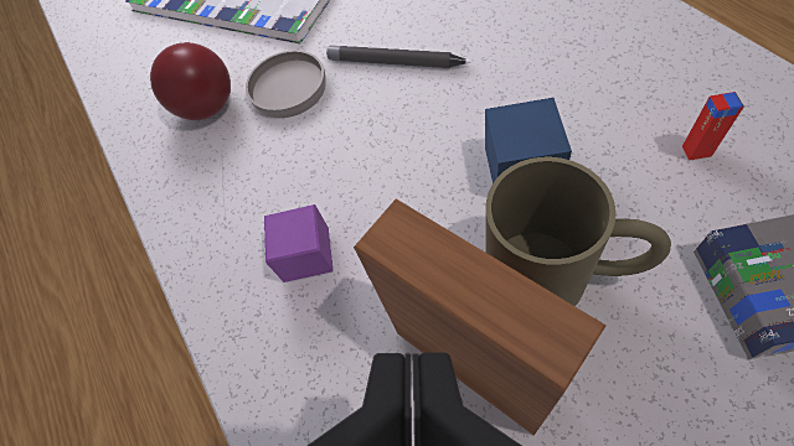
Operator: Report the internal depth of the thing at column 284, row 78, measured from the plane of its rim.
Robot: 1.0 cm
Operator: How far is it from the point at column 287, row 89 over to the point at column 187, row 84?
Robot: 8.8 cm
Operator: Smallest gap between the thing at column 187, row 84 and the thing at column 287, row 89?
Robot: 1.3 cm
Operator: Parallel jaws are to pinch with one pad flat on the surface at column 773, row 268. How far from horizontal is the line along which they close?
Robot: 90°
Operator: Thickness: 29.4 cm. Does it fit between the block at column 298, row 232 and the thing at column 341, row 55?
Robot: no
